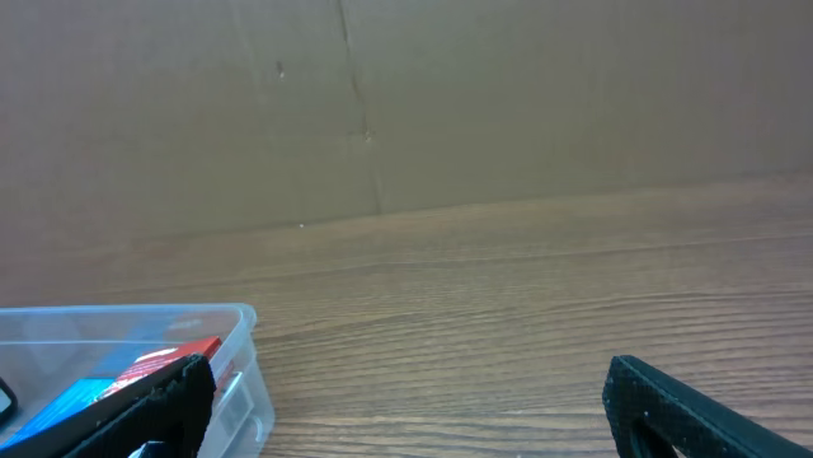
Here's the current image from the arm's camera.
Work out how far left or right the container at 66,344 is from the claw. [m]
0.284 m to the left
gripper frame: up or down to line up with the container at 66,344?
down
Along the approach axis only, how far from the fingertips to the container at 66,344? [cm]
19.8 cm
